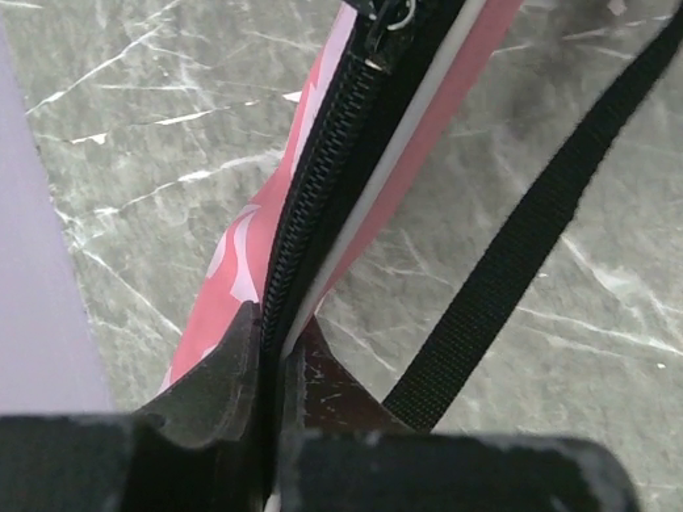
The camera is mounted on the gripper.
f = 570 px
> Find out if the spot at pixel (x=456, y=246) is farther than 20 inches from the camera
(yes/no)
no
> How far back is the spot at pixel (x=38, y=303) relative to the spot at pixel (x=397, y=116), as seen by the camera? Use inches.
15.5 inches
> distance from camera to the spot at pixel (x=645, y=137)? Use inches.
9.9 inches
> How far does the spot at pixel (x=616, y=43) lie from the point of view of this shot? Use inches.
9.6 inches
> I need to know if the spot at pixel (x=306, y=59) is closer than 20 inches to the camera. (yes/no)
yes
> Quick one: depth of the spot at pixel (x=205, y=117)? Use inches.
14.6 inches
